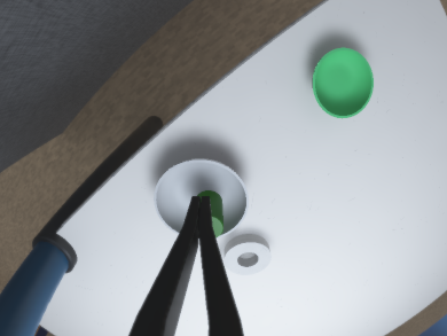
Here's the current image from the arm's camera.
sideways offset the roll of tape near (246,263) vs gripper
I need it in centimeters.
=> right: 5.4
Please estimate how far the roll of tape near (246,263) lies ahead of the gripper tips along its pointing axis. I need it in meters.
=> 0.168
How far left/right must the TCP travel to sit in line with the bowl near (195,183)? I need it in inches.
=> left: 0.8
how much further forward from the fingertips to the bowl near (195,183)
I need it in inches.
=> 6.8
